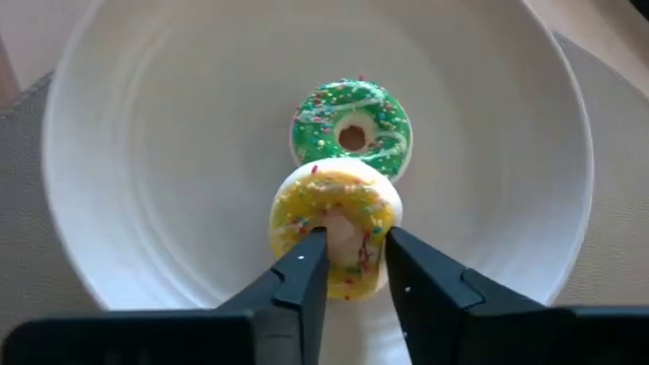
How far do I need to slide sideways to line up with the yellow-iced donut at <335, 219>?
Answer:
Left 0.3in
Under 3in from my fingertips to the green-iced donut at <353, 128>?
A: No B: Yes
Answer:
B: Yes
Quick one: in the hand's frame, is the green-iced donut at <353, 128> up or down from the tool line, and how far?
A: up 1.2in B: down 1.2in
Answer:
A: up 1.2in
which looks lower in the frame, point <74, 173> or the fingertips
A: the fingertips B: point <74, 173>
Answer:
A: the fingertips
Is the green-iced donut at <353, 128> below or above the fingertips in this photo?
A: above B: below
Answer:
A: above
